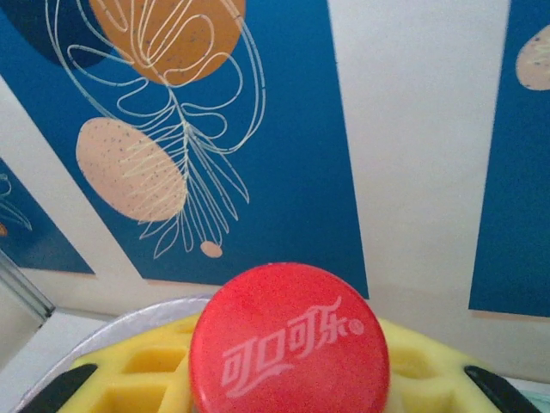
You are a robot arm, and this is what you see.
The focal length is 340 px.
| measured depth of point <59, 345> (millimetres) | 728 |
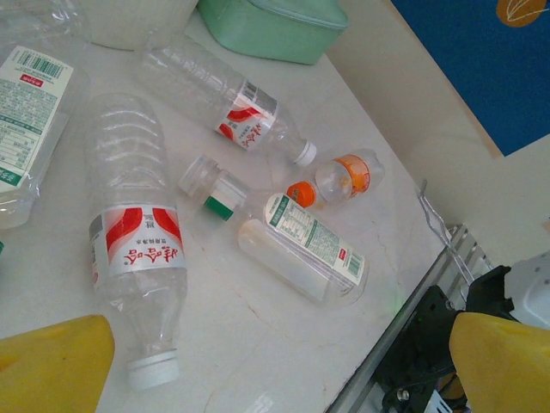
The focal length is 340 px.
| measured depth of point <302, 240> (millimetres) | 312 |
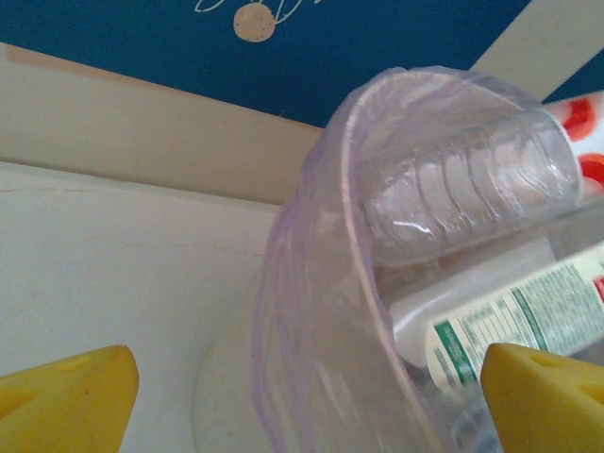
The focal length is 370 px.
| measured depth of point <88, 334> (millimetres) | 324 |
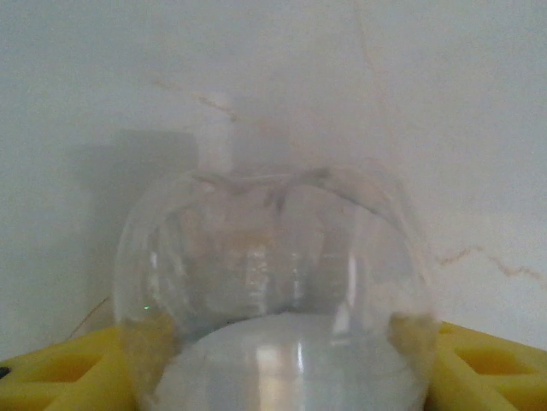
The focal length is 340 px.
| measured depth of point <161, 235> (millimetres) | 92 |
